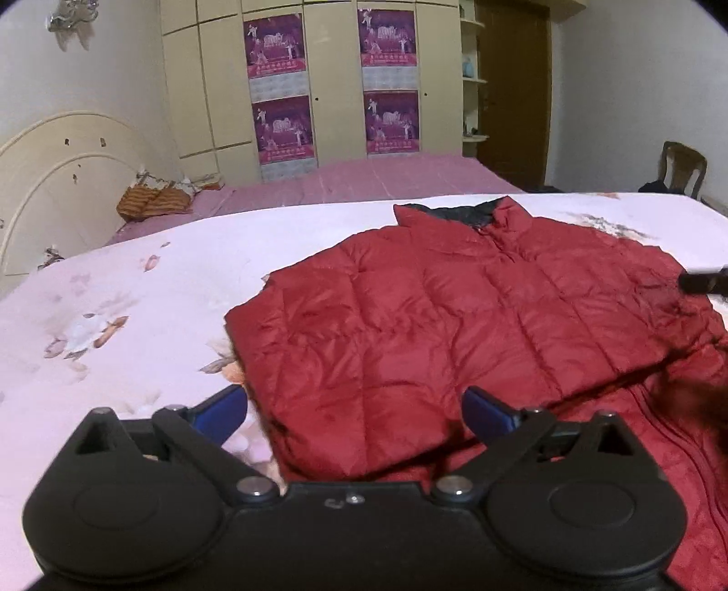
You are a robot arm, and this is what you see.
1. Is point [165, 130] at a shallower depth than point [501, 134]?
Yes
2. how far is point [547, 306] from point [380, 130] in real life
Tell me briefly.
Just about 2.24 m.
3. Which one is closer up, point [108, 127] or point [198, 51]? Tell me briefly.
It's point [108, 127].
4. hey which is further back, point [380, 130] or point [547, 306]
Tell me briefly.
Point [380, 130] is further away.
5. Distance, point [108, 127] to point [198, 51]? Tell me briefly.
About 0.98 m apart.
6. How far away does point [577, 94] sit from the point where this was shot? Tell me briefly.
Maybe 2.13 m.
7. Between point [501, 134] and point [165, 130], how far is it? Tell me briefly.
Close to 2.76 m.
